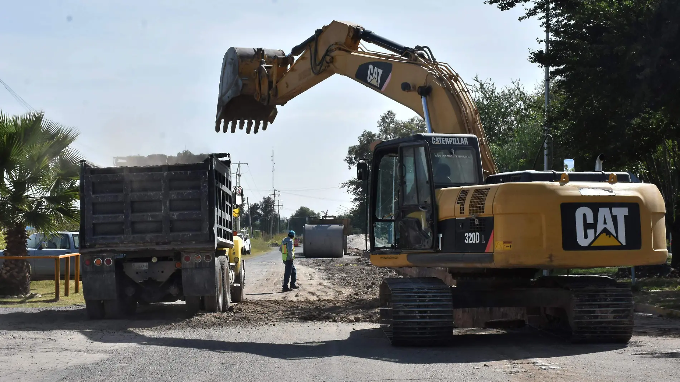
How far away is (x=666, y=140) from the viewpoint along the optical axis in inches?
842

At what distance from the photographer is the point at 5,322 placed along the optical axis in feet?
42.5

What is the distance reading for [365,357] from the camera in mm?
9000

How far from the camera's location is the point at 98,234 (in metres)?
13.2

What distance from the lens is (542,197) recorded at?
9141mm

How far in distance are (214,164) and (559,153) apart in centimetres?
1903

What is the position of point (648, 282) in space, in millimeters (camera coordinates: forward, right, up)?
(19828, 8377, -2491)

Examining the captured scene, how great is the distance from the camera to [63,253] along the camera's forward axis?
20891 mm

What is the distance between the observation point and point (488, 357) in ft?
29.1

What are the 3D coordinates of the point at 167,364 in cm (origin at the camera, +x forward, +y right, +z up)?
(848, -200, -202)

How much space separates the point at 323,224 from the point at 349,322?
34952 millimetres

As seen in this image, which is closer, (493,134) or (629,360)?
(629,360)

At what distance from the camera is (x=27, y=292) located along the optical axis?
18.0 m

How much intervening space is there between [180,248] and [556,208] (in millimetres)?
6874

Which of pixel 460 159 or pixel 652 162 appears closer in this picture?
pixel 460 159

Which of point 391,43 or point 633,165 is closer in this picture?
point 391,43

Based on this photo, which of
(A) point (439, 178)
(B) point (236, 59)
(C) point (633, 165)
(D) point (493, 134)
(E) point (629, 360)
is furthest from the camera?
(D) point (493, 134)

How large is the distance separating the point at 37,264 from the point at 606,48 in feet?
54.1

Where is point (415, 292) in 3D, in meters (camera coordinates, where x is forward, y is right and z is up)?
(9.75, 1.01, -1.35)

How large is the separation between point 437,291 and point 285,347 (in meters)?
2.24

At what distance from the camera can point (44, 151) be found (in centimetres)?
1745

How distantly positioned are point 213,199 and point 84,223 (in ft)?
7.73

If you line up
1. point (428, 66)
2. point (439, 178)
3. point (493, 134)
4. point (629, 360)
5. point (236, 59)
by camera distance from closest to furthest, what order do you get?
point (629, 360) < point (439, 178) < point (428, 66) < point (236, 59) < point (493, 134)
